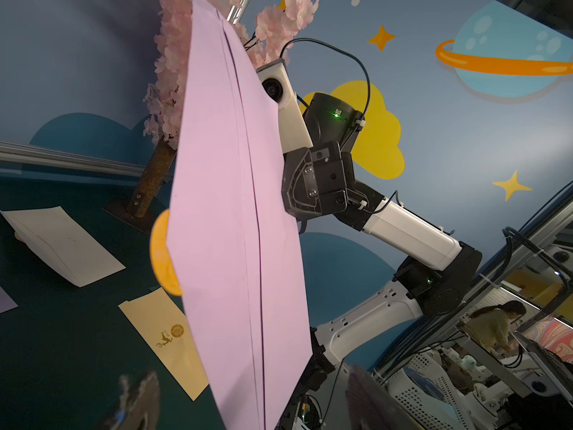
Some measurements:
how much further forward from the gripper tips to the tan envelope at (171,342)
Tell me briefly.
Roughly 264mm ahead of the tips.
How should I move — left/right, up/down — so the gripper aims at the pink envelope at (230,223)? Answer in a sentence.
Translate 9mm left and 48mm up.
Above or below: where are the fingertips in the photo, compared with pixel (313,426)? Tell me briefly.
In the photo, the fingertips are above pixel (313,426).
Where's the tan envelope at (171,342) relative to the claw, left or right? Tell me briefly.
The tan envelope at (171,342)? left.
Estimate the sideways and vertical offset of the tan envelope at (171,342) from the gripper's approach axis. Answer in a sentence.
It's 158mm left and 294mm down.
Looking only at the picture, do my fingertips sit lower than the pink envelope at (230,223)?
Yes.
